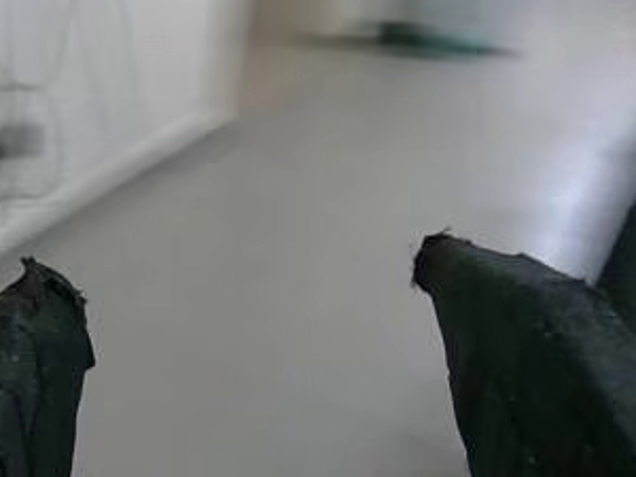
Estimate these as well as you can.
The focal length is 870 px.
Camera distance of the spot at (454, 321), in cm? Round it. 10
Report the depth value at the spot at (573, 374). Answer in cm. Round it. 8
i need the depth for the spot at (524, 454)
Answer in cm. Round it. 8
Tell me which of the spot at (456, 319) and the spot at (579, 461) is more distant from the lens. spot at (456, 319)
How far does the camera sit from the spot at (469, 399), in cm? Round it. 9
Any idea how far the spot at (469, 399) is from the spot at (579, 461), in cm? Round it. 2
